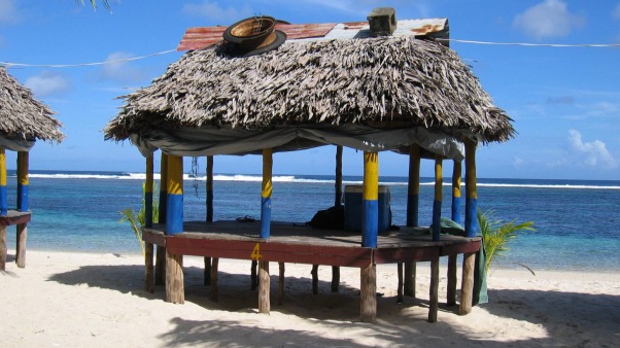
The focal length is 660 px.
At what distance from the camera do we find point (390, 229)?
9.16m

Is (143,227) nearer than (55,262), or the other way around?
(143,227)

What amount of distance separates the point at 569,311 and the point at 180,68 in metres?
6.24

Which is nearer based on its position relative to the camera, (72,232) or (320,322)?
(320,322)

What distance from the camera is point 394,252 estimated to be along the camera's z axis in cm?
726

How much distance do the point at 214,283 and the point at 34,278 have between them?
117 inches

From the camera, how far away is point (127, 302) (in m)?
8.04

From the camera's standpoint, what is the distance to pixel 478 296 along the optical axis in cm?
881

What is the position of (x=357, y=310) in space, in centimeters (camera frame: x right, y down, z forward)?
(62, 178, 857)

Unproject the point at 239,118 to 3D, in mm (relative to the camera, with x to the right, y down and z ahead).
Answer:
(-797, -622, 7434)

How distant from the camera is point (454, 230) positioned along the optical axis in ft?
28.5

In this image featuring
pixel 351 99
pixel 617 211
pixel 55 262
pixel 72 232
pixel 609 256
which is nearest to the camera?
pixel 351 99

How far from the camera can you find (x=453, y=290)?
882 centimetres

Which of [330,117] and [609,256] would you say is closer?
[330,117]

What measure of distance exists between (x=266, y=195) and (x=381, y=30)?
271cm

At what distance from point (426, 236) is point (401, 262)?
110 centimetres

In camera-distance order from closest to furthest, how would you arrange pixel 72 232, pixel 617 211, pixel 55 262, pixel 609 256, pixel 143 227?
pixel 143 227
pixel 55 262
pixel 609 256
pixel 72 232
pixel 617 211

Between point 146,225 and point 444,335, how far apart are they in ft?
14.2

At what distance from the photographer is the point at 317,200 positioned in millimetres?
41433

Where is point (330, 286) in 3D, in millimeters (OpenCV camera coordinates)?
(330, 1855, 10823)

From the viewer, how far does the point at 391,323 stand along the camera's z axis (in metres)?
7.63

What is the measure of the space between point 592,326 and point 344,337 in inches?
137

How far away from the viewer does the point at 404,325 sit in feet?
24.7
